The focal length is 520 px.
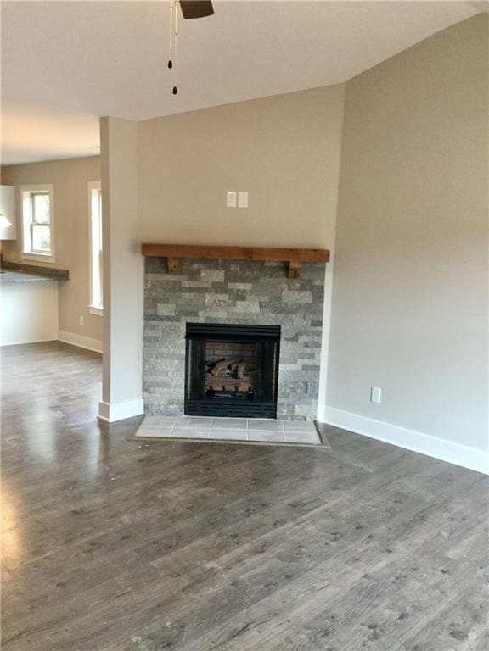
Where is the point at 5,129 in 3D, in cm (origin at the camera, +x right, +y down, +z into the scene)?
(-208, -171, 452)

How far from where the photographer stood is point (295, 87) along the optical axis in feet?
12.3

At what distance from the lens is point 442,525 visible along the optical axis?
2723 mm

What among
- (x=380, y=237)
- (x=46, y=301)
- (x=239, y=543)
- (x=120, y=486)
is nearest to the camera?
(x=239, y=543)

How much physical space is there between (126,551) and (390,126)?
3.13 m

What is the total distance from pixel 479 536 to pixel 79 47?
322 centimetres

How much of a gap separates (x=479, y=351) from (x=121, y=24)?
2.76 meters

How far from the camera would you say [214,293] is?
4.11 metres

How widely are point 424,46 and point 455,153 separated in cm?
74

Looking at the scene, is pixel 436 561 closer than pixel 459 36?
Yes

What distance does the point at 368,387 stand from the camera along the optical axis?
155 inches

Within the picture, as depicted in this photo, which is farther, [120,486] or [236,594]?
[120,486]

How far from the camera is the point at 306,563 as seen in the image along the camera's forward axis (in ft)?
7.81

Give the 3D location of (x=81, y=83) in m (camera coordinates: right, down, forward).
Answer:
(-0.98, -1.46, 3.12)

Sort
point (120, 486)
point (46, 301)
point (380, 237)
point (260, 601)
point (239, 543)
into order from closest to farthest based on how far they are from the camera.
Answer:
point (260, 601), point (239, 543), point (120, 486), point (380, 237), point (46, 301)

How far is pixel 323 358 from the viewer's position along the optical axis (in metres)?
4.18

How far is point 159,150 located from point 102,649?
3290mm

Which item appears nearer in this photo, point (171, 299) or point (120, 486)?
point (120, 486)

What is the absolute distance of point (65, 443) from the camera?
144 inches

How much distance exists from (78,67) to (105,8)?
0.62 meters

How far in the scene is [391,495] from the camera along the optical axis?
3041 millimetres

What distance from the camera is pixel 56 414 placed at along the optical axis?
4.21 m

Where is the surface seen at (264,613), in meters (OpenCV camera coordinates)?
(0.08, 1.14, 2.05)
